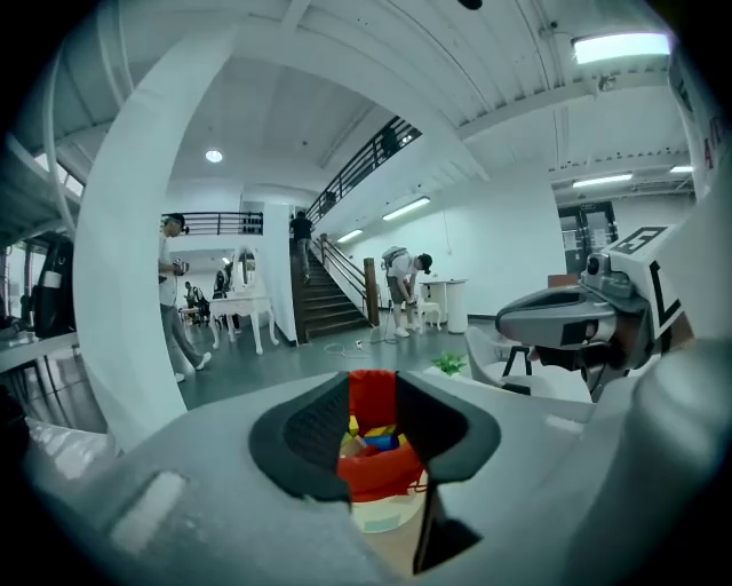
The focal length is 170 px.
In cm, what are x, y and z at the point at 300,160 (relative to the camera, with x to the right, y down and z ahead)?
(-259.0, -482.1, 541.0)

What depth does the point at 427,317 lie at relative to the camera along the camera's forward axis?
300.8 cm

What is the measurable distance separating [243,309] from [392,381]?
2443 millimetres

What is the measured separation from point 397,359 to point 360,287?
216.9 centimetres

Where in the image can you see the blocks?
(375,441)

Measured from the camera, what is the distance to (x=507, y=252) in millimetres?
2334

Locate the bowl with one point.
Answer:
(371, 476)

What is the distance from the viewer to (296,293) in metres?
2.365

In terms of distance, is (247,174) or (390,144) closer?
(390,144)

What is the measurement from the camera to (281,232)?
2.373 meters

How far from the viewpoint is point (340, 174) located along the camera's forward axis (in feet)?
12.712

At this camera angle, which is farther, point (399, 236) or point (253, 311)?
point (399, 236)

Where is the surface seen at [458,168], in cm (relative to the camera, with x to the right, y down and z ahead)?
(150.6, -200.8, 237.1)

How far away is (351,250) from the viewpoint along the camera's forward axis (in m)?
5.538

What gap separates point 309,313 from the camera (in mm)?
3043

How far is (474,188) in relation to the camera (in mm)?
2580

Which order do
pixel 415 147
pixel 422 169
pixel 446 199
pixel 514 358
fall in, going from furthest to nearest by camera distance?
pixel 446 199 > pixel 422 169 > pixel 415 147 > pixel 514 358

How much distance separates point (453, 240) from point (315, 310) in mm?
2950

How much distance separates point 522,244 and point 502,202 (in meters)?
0.774
